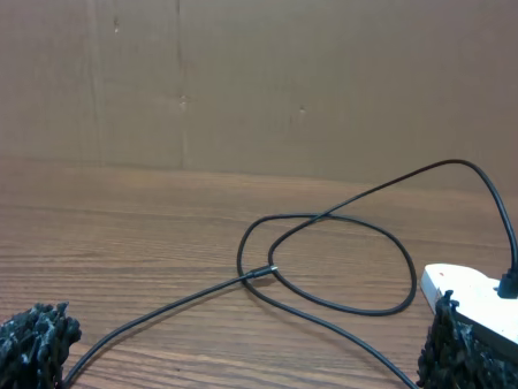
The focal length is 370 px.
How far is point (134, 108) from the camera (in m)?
0.617
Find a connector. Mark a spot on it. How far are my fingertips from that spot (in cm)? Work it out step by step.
Where the fingertips would meet: pixel (249, 326), depth ≈ 9.5 cm
Connector: pixel (510, 283), depth ≈ 28.4 cm
Ahead = object depth − fingertip depth = 28.4 − 9.5 = 18.9 cm
Right of the fingertips ≈ 20.0 cm
Down from the fingertips ≈ 3.7 cm
Total distance = √(ahead² + right² + down²) = √(18.9² + 20.0² + 3.7²) = 27.8 cm
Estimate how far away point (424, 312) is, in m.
0.355
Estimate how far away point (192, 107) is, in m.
0.606
